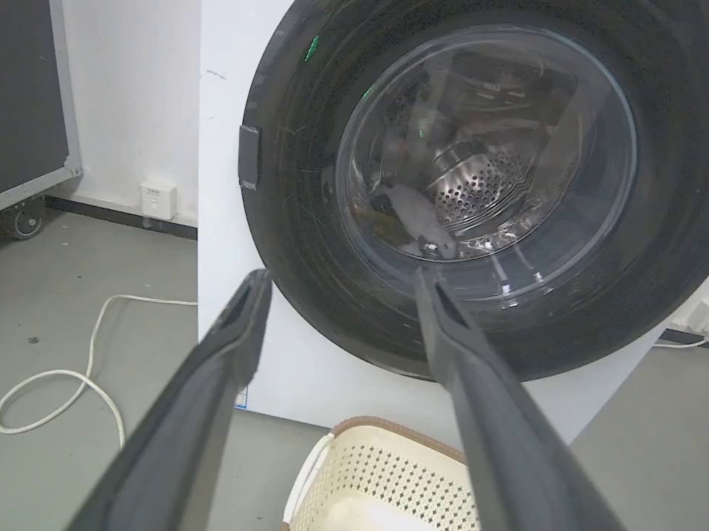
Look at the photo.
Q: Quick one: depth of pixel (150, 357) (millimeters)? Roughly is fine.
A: 705
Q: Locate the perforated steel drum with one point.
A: (478, 181)
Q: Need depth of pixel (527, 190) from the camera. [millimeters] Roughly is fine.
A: 428
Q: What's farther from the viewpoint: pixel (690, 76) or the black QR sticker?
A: no black QR sticker visible
